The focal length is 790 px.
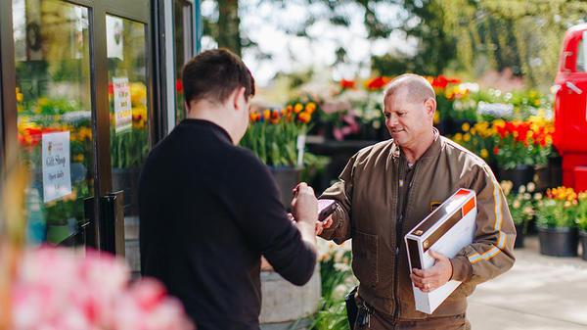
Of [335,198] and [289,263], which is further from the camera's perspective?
[335,198]

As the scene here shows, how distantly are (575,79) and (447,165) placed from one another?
19.7 feet

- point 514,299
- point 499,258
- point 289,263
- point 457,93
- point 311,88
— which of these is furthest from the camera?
point 311,88

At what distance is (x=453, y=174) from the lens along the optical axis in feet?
9.93

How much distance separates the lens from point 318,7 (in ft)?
45.8

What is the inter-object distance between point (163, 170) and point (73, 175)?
1.37m

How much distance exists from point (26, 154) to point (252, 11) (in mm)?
11481

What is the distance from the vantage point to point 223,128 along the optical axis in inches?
84.5

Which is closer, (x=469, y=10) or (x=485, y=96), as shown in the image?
(x=485, y=96)

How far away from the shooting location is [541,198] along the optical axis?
331 inches

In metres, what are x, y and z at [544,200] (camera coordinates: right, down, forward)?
(2.51, 0.35, 7.95)

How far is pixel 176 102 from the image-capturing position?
494cm

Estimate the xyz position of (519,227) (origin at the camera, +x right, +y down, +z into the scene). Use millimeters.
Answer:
(2302, 639, 8102)

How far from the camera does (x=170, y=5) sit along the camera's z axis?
478 centimetres

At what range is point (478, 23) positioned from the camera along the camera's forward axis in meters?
14.4

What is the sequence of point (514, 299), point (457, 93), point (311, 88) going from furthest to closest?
point (311, 88), point (457, 93), point (514, 299)

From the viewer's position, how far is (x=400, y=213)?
10.1 feet

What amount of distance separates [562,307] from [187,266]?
456 cm

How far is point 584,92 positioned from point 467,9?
5.26 meters

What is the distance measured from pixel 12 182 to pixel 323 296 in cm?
434

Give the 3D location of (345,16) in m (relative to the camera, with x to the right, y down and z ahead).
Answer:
(0.92, -2.62, 13.97)

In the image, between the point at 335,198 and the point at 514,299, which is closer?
the point at 335,198

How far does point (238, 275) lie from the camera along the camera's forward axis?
6.82ft
